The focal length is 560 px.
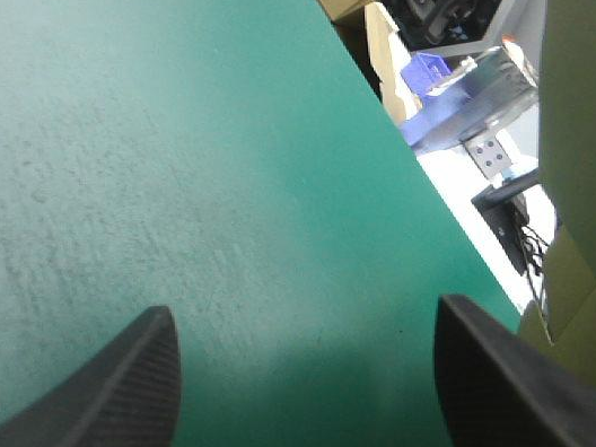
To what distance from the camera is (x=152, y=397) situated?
103mm

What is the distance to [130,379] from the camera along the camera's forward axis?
0.092 m

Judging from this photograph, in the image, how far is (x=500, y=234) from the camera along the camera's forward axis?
4.386 feet

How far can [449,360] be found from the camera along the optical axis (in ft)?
0.360

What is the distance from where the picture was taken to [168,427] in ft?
0.367

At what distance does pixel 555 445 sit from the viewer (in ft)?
0.230

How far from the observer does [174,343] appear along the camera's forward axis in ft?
0.380
